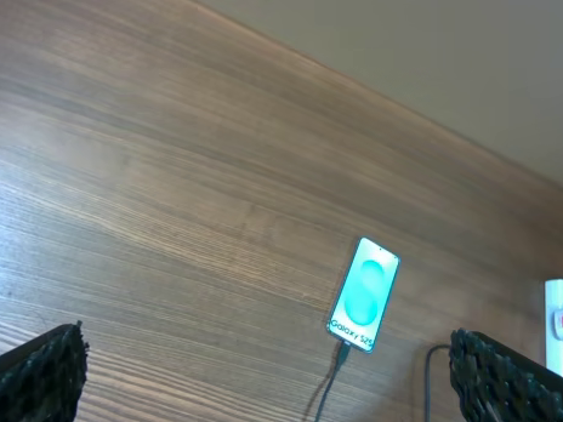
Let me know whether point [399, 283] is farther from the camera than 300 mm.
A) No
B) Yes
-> B
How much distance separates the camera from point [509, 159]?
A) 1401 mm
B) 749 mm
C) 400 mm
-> B
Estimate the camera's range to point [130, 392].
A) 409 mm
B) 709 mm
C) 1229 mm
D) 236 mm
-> A
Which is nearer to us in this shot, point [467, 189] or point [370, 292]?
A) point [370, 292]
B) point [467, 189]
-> A
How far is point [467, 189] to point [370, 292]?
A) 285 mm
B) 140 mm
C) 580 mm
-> A
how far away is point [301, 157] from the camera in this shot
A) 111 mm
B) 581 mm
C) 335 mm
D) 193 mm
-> B
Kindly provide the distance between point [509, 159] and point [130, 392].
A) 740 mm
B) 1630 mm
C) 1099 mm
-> A
